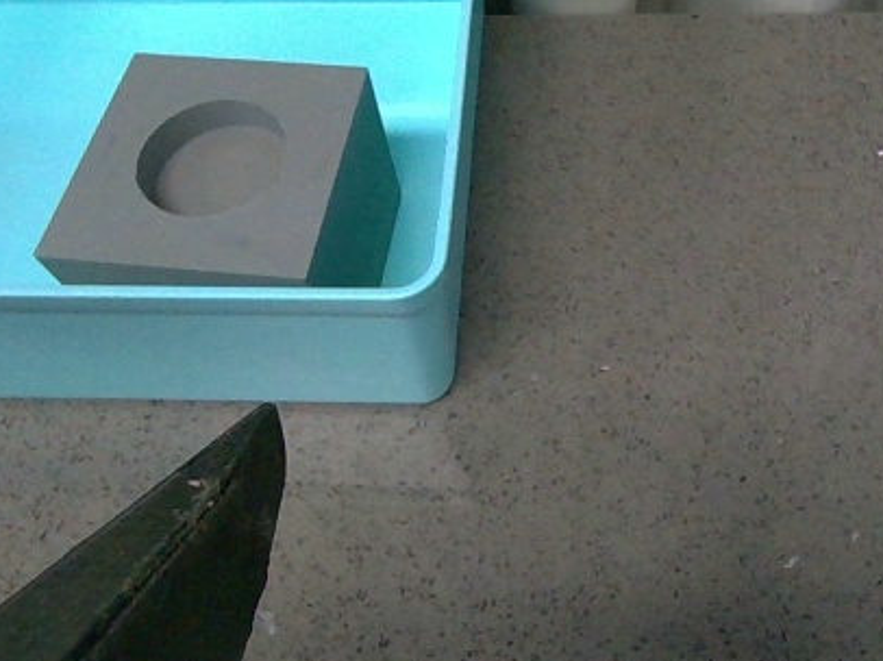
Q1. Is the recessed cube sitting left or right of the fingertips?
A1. Left

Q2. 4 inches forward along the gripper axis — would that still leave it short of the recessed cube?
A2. Yes

